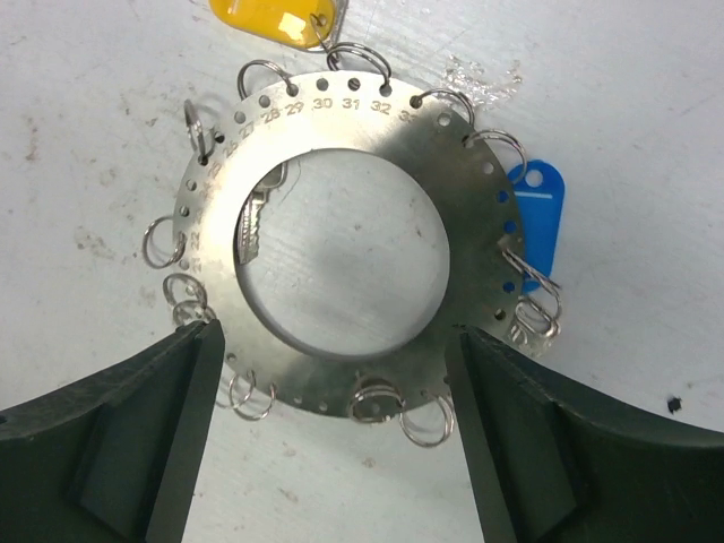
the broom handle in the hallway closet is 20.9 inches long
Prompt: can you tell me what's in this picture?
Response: a flat metal key ring plate with numbered holes, small wire rings, a key and a couple of coloured tags lies on a pale scuffed surface, with two dark gripper fingers at the bottom.

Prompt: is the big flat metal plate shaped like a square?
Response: no, it's a round ring

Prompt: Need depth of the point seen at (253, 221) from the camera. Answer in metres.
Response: About 0.201m from the camera.

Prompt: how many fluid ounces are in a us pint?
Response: 16 fluid ounces

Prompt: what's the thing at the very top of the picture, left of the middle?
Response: it's a yellow plastic key tag.

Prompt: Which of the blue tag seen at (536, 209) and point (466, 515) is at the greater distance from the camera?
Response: point (466, 515)

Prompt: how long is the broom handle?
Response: 20.9 inches

